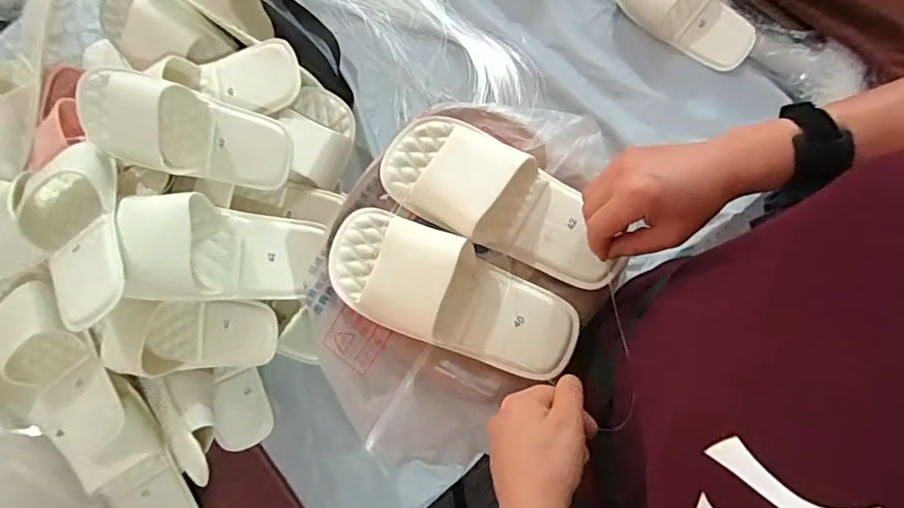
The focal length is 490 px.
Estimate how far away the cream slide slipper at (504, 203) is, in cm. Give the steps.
Edges: (391, 143), (626, 261)
Real size across the line of sight ~ 23.8 cm
Size in pixels = sqrt((626 - 391)**2 + (261 - 143)**2) = 263 px
Distance = focal length * real size / size in pixels = 490 * 23.8 / 263 = 44.3 cm
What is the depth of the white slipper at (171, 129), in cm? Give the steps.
Edges: (76, 102), (292, 162)
Real size across the line of sight ~ 25.4 cm
Size in pixels = sqrt((292 - 76)**2 + (162 - 102)**2) = 224 px
Distance = focal length * real size / size in pixels = 490 * 25.4 / 224 = 55.6 cm
